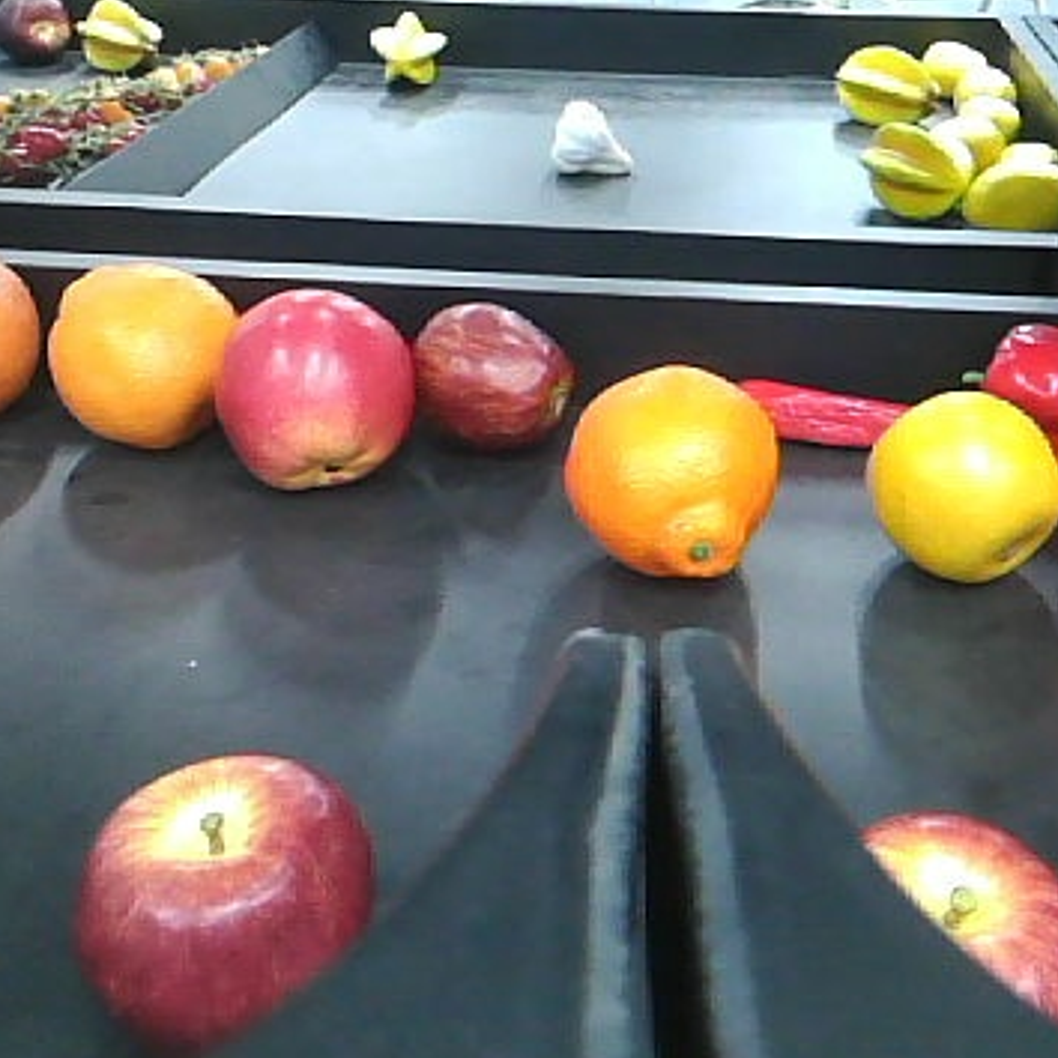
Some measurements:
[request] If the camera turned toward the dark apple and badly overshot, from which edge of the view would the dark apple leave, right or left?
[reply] Right
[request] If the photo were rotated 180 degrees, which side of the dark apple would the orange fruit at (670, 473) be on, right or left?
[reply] Left
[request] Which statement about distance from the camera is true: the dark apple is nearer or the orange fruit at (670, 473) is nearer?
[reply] The dark apple is nearer
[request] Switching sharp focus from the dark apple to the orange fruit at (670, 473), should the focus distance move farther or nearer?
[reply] Farther
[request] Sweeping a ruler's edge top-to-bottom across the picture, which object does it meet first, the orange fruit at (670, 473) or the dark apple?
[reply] The orange fruit
